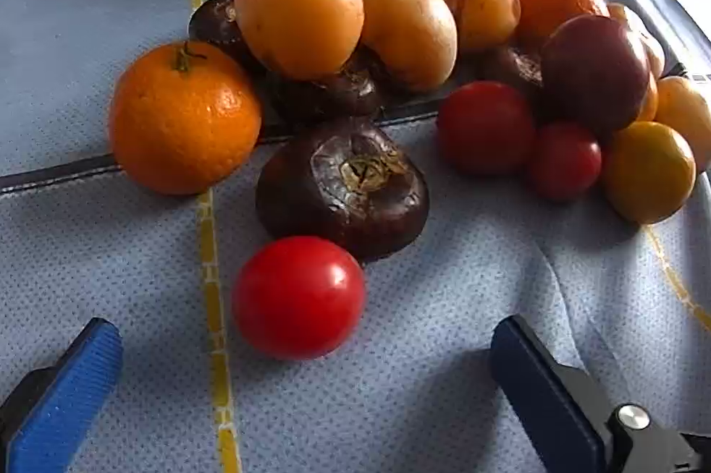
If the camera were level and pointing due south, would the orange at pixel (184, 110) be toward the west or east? East.
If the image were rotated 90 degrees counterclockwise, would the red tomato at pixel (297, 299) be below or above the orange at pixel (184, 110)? Above.
